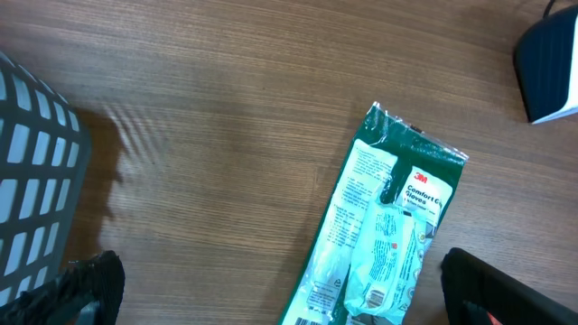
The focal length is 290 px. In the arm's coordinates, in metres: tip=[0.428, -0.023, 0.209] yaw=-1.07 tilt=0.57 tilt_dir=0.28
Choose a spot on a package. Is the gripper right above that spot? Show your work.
Package: pixel (400, 172)
Spot straight below the gripper: (258, 215)
Offset right in the picture ≈ 0.155 m
Offset up in the picture ≈ 0.048 m
Picture right, in the arm's axes = (cos(yaw), sin(yaw)) = (cos(-1.07), sin(-1.07)) = (0.480, -0.877)
Picture up, in the arm's axes = (-sin(yaw), cos(yaw)) = (0.877, 0.480)
Move = offset right × picture right + offset up × picture up = 0.155 × (0.480, -0.877) + 0.048 × (0.877, 0.480) = (0.116, -0.113) m
New position = tip + move = (0.428, -0.023) + (0.116, -0.113) = (0.544, -0.136) m
Length of the move = √(0.116² + (-0.113)²) = 0.162 m
Lined up (within 0.02 m)? 0.162 ≥ 0.02, so no
